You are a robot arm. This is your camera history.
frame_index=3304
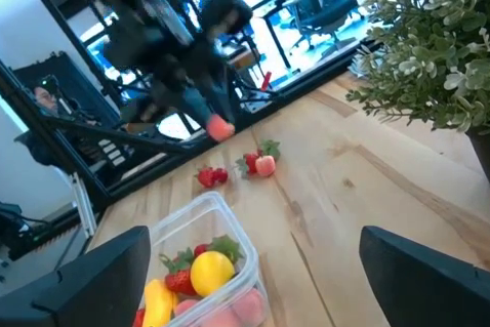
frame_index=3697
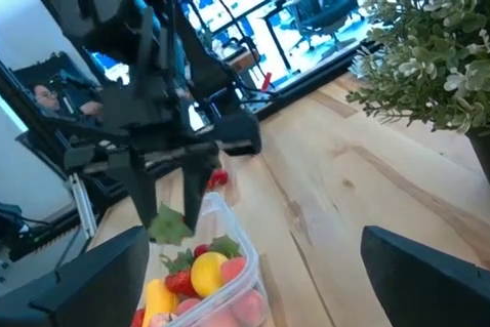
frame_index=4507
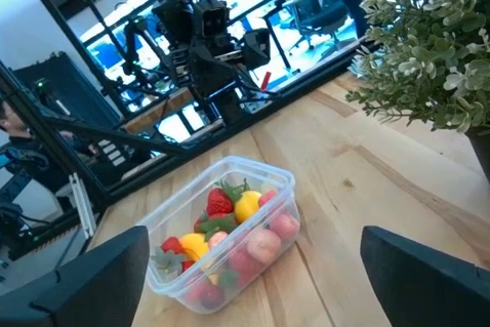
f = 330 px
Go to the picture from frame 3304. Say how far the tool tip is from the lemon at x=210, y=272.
8.7 inches.
